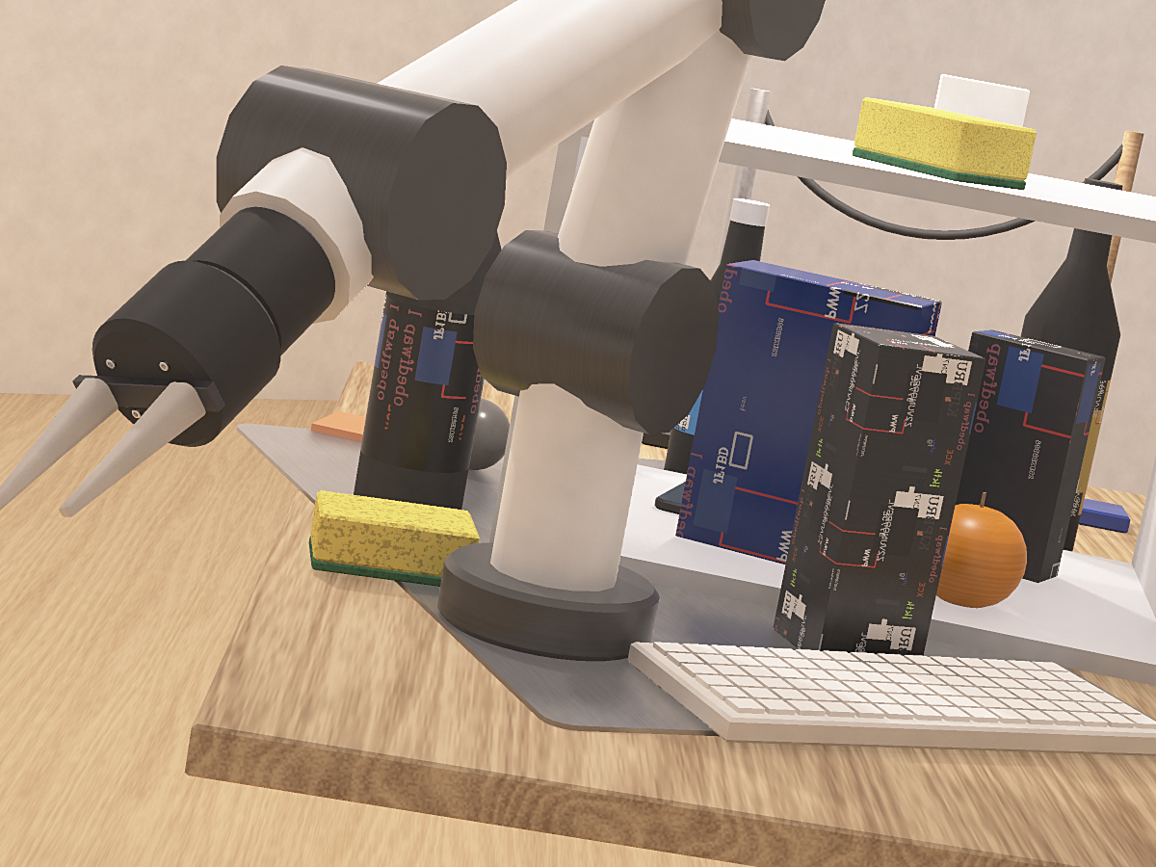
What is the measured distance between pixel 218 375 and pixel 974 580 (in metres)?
0.678

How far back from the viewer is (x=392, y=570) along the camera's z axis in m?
1.472

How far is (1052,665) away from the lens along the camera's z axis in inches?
58.50

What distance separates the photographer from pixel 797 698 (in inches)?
51.70

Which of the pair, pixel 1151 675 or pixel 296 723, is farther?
pixel 1151 675

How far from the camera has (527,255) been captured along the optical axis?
1.377m

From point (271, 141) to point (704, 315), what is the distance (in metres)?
0.325

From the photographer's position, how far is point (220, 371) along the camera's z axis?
41.92 inches

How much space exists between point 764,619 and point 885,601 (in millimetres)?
107

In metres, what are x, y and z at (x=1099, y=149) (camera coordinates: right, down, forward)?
(1.033, -0.562, 4.700)

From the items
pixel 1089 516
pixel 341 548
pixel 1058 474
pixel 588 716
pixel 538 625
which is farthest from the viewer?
pixel 1089 516

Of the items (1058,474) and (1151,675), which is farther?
(1058,474)

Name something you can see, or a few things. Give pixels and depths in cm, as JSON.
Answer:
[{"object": "box", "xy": [1030, 438], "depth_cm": 171.9}, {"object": "keyboard", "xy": [892, 700], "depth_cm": 134.3}]

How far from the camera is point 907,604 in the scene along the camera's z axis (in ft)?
4.802

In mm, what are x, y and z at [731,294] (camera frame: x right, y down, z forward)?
(106, -96, 1631)

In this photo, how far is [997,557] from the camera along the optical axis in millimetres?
1577

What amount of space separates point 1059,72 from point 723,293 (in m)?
3.321

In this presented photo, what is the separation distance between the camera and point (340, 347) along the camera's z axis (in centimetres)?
531.6
